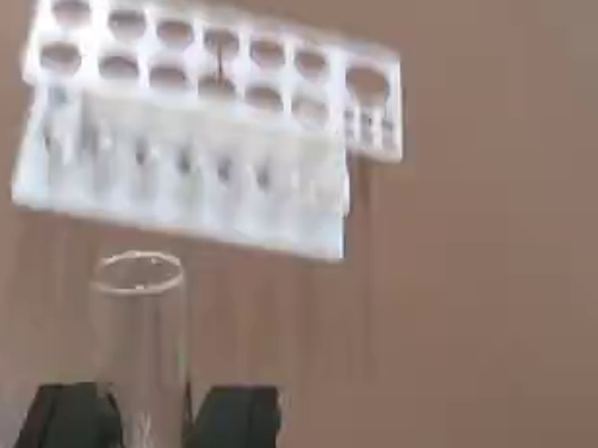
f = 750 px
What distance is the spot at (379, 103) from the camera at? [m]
The spot at (379, 103) sits 0.457 metres from the camera.
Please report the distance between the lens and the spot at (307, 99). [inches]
The spot at (307, 99) sits 17.3 inches from the camera.
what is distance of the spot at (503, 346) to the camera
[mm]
The spot at (503, 346) is at a depth of 530 millimetres.
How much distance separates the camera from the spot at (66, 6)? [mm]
In this image, the depth of the spot at (66, 6) is roughly 414 millimetres.
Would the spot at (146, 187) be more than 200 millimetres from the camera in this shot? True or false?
True
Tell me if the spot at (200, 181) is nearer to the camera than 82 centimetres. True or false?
True
